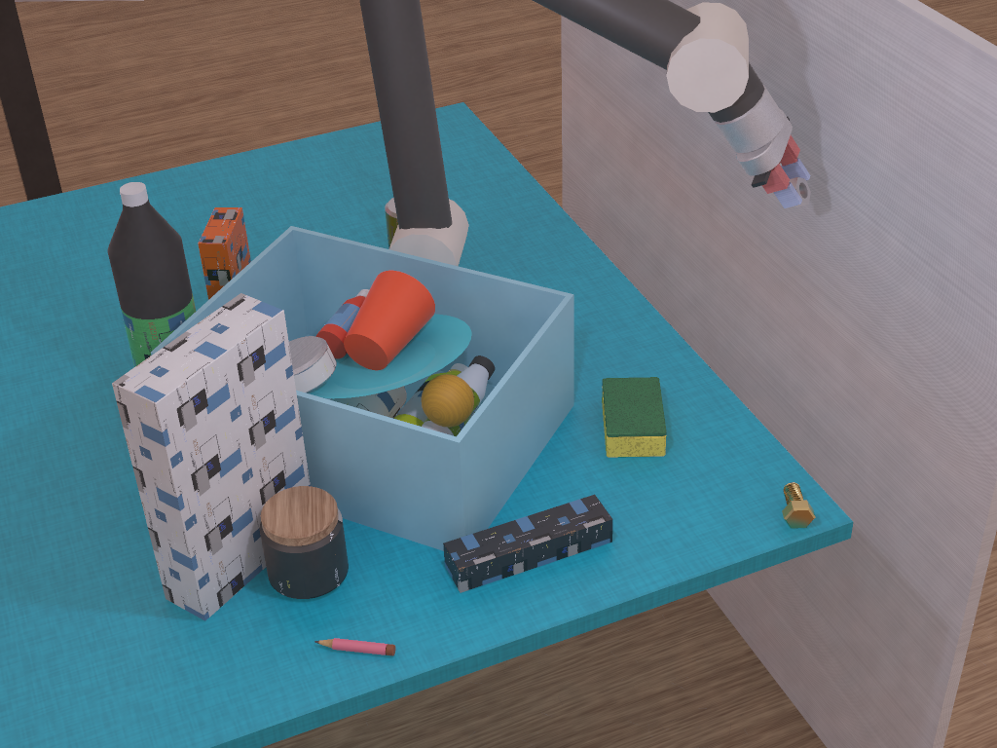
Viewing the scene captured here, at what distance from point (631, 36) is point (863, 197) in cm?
37.7

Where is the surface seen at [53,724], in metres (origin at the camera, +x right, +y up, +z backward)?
(-0.448, -0.352, -1.440)

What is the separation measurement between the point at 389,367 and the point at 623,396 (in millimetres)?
293

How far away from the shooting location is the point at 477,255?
6.901 ft

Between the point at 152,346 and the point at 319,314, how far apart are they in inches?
9.98

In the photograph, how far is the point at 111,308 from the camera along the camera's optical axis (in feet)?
6.646

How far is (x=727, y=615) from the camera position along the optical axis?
252.0 cm

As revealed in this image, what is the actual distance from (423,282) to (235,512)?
426 mm

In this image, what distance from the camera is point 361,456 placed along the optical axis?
1.587 metres

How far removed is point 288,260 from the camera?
73.32 inches

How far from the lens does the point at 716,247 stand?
2.189 metres

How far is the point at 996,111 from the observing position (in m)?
1.515

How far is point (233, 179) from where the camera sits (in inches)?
90.80

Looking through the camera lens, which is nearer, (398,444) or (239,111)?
(398,444)

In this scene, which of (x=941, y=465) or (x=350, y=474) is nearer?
(x=350, y=474)

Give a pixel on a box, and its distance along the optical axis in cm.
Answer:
(213, 448), 145.7 cm

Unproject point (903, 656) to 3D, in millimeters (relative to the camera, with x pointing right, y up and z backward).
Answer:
(564, -395, -1998)

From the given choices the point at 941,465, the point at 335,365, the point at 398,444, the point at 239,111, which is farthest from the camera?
the point at 239,111
